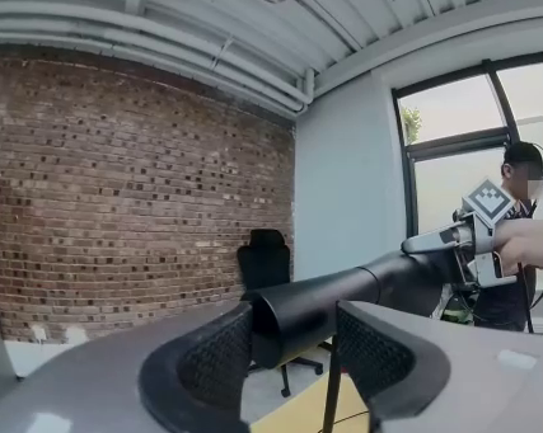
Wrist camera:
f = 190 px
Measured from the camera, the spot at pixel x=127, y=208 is 1.23 m away.
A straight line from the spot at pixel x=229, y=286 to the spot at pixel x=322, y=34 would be 2.42 m long.
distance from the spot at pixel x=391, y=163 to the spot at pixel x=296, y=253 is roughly 1.34 m
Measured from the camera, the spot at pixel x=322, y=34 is 1.26 m away.
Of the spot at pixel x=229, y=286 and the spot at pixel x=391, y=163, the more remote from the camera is the spot at pixel x=229, y=286.
